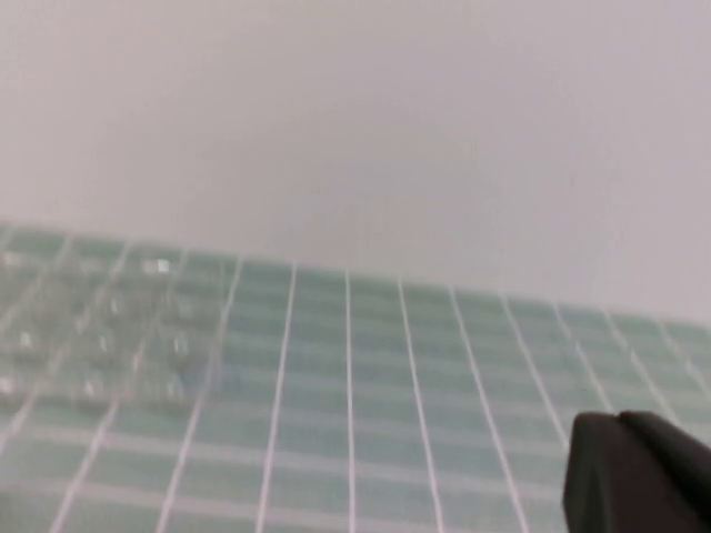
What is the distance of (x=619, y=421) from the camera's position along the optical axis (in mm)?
110

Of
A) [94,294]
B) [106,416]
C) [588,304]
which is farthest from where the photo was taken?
[588,304]

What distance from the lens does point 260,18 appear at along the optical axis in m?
0.499

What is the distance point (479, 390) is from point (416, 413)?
60 mm

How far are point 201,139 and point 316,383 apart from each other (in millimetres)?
226

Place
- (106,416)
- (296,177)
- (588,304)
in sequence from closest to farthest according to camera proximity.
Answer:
(106,416) < (296,177) < (588,304)

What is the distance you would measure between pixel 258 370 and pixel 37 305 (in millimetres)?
163

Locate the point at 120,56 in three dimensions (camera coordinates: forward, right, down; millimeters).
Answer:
(512, -175, -170)

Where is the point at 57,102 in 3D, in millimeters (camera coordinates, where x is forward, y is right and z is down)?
(529, -230, -139)

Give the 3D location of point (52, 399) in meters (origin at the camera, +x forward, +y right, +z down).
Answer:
(0.399, -0.176, 0.069)

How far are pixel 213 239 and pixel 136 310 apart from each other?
118mm

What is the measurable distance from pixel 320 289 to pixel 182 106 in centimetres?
18.2

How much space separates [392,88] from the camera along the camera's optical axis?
0.524 m

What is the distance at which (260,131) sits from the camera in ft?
1.773

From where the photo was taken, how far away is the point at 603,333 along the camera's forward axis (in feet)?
1.902

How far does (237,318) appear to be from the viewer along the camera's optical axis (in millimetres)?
503

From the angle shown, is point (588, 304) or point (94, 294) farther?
point (588, 304)

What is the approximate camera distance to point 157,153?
0.549 m

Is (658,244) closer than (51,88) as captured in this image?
No

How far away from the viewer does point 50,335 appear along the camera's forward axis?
1.468ft

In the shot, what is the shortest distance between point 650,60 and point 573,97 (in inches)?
2.36

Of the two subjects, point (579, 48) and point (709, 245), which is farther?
point (709, 245)

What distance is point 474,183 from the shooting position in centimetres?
56.2
